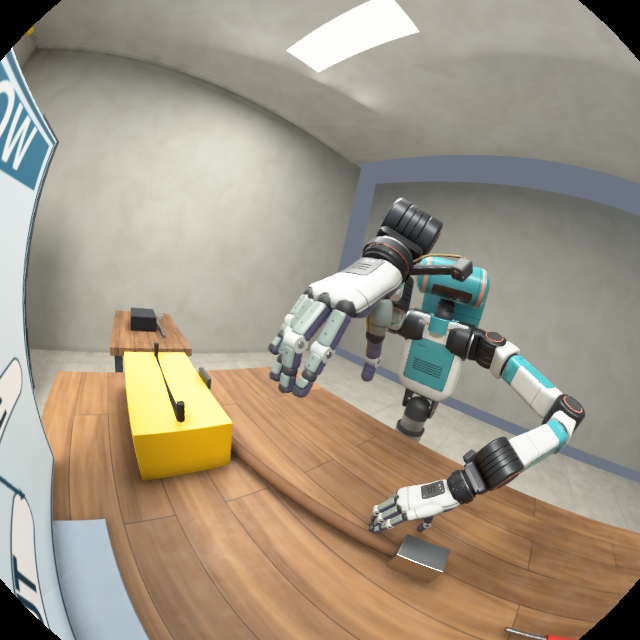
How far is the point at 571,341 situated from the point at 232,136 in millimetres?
5163

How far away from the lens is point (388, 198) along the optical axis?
430.6 cm

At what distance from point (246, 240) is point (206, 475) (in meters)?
2.992

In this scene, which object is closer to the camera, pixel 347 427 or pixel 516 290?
pixel 347 427

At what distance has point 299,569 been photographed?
0.803 ft

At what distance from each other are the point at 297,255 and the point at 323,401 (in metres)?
3.020

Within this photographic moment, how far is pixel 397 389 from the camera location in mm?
3319

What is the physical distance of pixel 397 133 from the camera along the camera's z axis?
8.372ft

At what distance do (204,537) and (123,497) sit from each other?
0.542ft

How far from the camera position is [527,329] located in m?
2.597

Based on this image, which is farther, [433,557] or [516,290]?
[516,290]

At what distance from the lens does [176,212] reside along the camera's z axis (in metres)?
2.264

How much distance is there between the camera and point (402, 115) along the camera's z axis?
2.140 m

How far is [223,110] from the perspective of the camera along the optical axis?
2.129 m

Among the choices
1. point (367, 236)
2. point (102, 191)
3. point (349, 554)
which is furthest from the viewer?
point (367, 236)

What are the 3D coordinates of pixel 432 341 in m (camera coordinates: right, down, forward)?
(0.384, 0.073, 0.785)

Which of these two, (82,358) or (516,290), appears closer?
(82,358)

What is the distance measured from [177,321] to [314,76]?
3237mm

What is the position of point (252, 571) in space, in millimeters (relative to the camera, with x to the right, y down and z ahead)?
(-101, 376, 223)

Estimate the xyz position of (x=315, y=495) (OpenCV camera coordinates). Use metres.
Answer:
(-0.009, 0.366, 0.427)

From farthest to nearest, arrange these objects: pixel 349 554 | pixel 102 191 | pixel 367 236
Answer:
pixel 367 236
pixel 102 191
pixel 349 554

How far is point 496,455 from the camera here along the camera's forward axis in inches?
10.64

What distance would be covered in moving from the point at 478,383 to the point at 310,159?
4201mm
